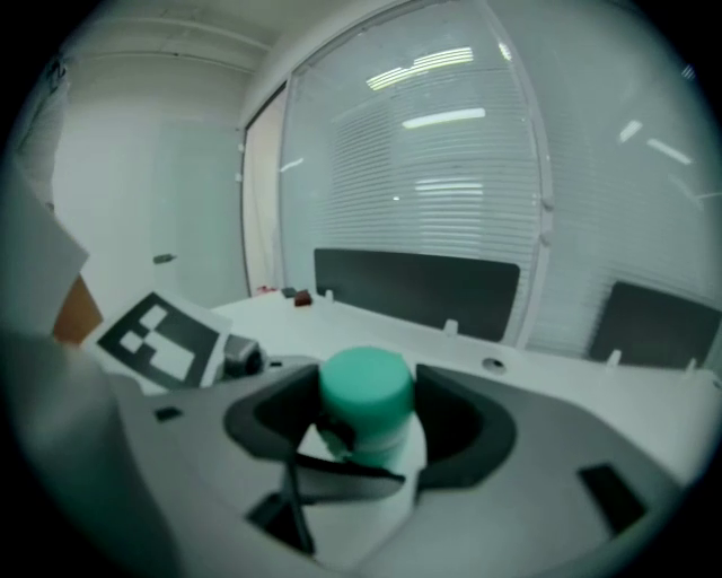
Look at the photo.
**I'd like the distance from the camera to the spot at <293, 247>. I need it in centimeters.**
about 96.0 cm

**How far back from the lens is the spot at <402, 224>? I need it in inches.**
about 22.0 in

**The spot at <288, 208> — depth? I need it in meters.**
about 0.932 m

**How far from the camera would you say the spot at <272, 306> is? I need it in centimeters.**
about 74.7 cm

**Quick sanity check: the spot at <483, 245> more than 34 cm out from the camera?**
yes

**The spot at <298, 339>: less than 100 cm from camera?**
yes

